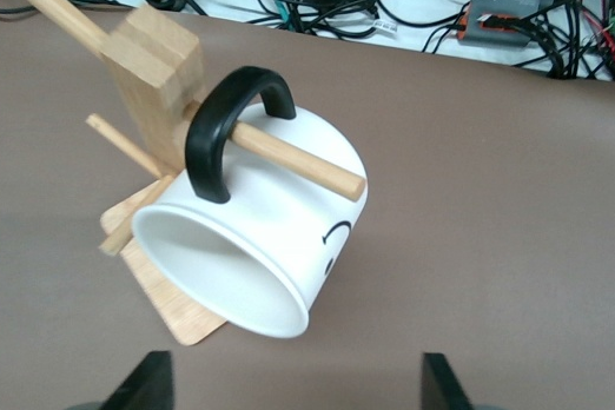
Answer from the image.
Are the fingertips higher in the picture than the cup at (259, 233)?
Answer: No
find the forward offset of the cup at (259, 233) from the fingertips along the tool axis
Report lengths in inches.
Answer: Approx. 1 in
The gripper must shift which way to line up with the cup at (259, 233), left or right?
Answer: Left
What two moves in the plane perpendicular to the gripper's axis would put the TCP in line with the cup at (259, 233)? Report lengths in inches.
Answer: Left by 1 in; up by 2 in
